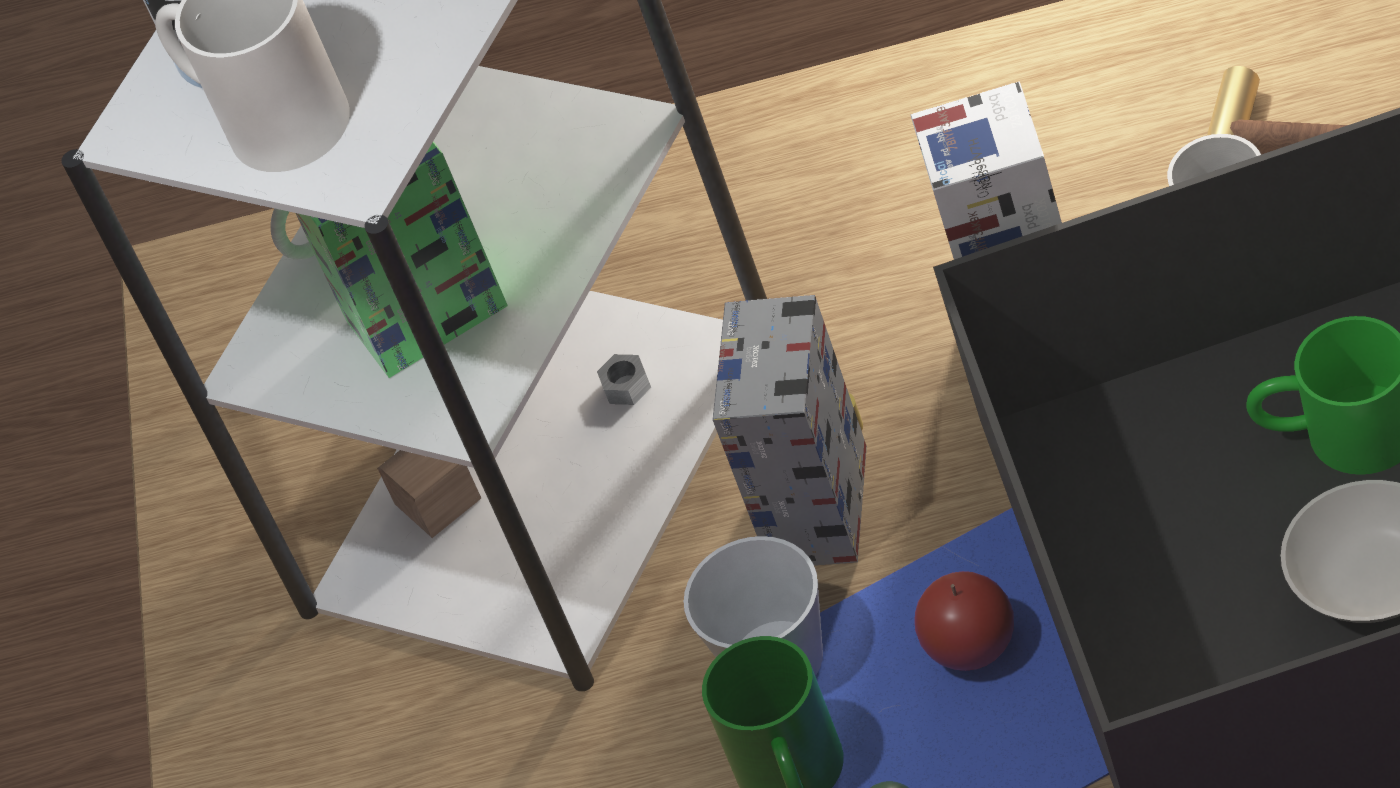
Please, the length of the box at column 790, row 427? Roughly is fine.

approx. 0.2 m

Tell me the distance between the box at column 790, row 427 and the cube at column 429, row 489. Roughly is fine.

approx. 0.3 m

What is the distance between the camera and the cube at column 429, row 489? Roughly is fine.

approx. 3.1 m

